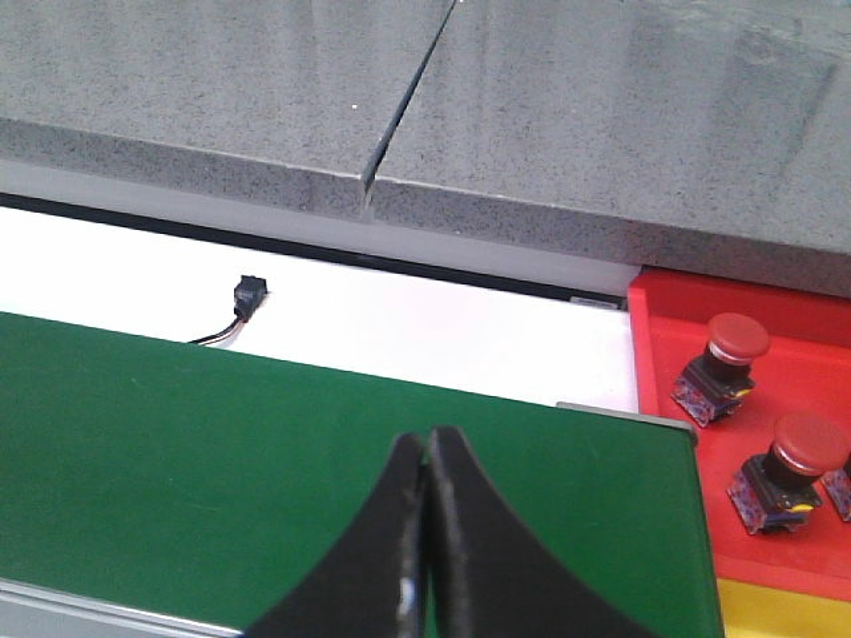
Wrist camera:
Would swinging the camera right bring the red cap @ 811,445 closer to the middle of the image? yes
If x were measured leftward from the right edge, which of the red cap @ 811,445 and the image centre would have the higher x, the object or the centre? the centre
